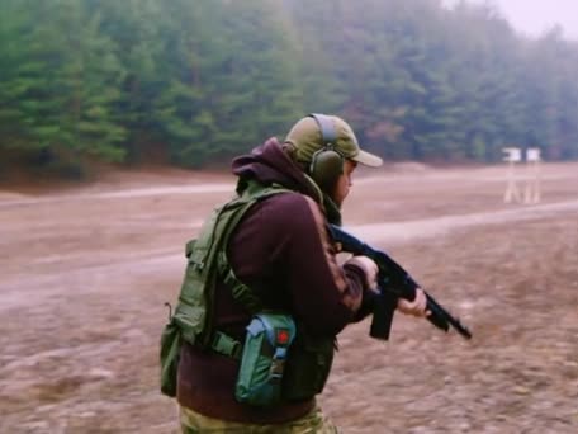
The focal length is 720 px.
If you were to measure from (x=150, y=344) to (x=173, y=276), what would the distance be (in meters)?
3.79

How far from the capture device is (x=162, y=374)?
2.58 meters

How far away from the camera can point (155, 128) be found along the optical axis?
129 feet

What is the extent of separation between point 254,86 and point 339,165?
1561 inches

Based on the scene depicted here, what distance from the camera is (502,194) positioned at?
25.6m

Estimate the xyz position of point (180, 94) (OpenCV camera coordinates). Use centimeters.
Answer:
(-577, -653, 3863)

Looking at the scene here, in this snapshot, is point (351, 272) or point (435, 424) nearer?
point (351, 272)

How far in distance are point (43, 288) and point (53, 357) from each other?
11.9ft

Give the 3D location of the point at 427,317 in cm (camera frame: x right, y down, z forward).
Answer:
(53, 38, 270)

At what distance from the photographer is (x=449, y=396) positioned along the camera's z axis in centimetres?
515

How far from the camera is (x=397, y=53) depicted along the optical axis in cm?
5349

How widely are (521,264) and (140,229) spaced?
32.4 feet

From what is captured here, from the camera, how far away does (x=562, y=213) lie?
1673 cm

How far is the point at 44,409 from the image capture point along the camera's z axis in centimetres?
530

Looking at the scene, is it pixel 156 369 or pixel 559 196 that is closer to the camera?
pixel 156 369

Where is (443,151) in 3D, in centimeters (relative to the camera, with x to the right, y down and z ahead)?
(1184, -502, 5468)

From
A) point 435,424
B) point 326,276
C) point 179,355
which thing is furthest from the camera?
point 435,424

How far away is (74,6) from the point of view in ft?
108

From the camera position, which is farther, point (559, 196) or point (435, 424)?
point (559, 196)

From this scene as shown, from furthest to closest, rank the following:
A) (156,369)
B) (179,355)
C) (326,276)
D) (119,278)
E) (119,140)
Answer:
1. (119,140)
2. (119,278)
3. (156,369)
4. (179,355)
5. (326,276)

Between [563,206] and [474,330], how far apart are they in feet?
46.6

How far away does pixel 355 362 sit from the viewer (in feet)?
20.4

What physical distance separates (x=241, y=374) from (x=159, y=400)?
11.4 feet
